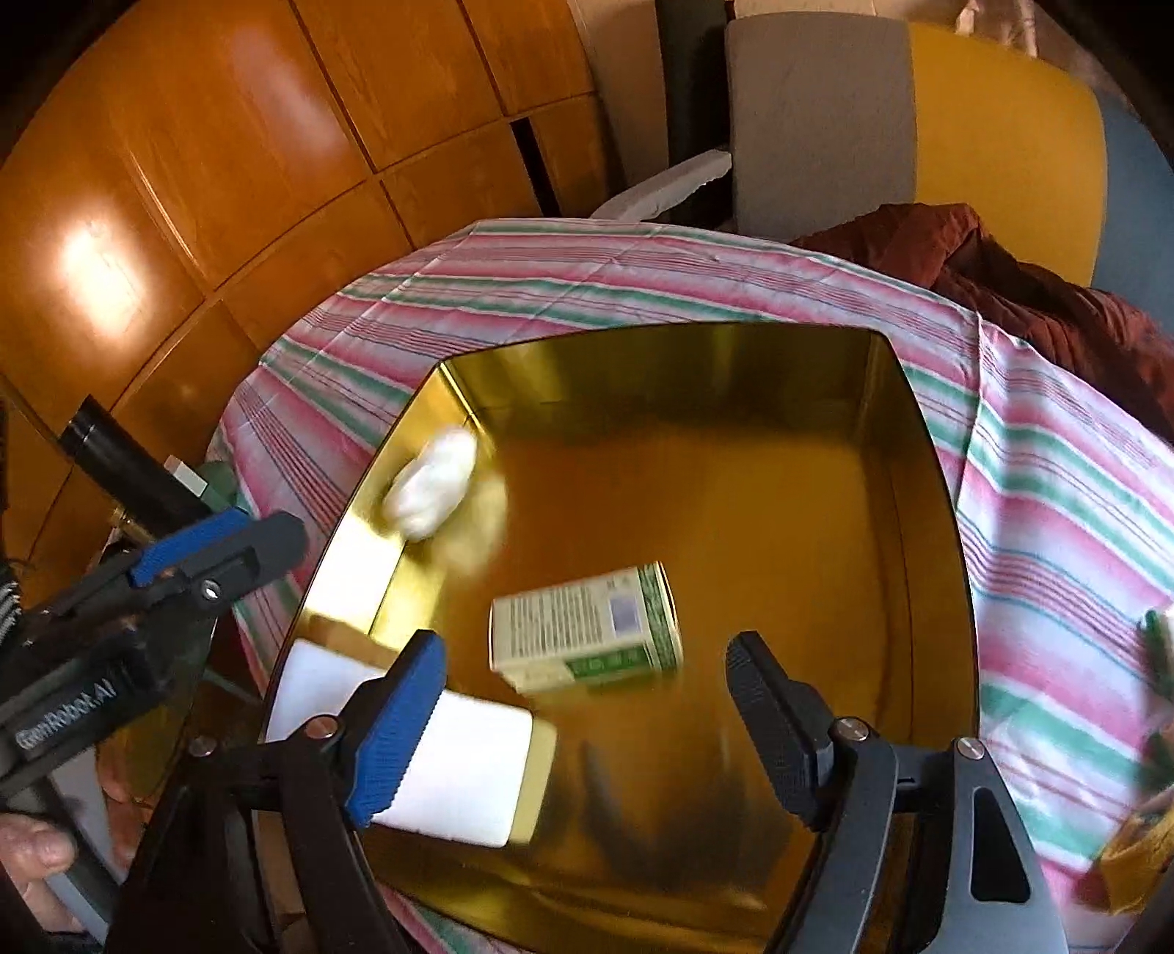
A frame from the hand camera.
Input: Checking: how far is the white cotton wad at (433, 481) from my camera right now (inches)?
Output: Around 8.9 in.
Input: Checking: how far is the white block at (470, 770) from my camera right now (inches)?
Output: Around 5.7 in.
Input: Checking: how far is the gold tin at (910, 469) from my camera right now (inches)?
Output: Around 6.4 in.
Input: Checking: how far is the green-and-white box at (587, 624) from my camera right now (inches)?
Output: Around 6.5 in.
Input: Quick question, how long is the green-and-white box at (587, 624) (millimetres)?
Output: Around 73 mm.
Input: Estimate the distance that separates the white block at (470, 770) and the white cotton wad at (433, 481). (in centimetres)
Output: Around 14.3 cm.
